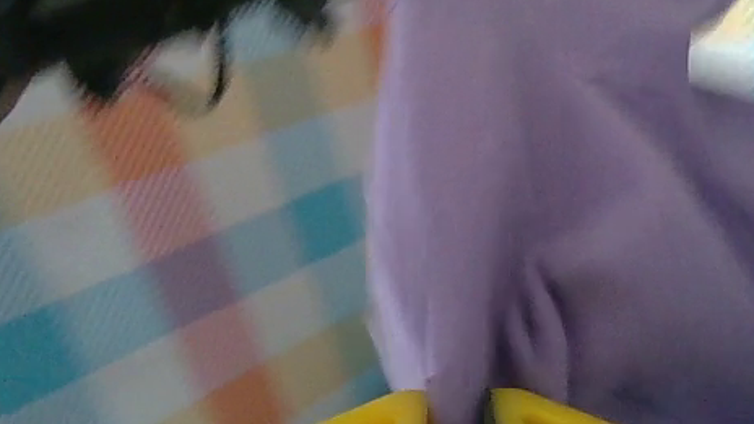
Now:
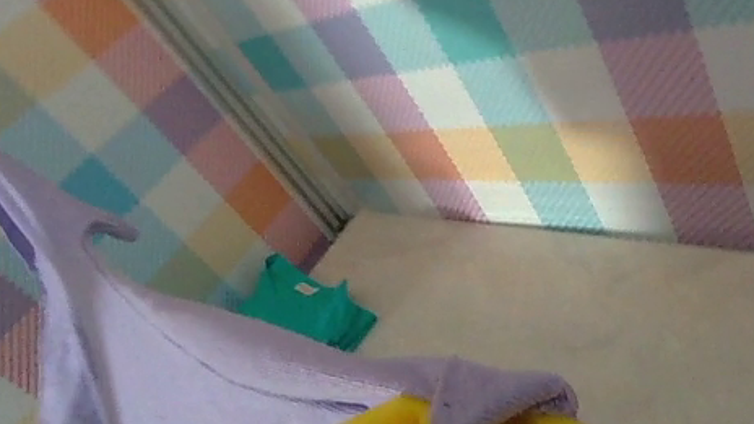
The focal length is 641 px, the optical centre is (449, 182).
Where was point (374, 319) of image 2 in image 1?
out of view
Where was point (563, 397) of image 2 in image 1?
on the gripper
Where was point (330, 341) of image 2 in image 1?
out of view
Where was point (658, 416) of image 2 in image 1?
out of view
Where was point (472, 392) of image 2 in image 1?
on the gripper
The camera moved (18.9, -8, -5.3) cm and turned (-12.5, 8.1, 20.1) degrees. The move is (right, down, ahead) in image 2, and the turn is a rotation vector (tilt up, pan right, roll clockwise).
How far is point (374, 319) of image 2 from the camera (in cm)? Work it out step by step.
Same point in image 1: out of view, so can't triangulate
Depth ≈ 83.3 cm
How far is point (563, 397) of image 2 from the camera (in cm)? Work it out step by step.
Same point in image 1: it moves with the camera, so can't triangulate
Depth ≈ 8.5 cm
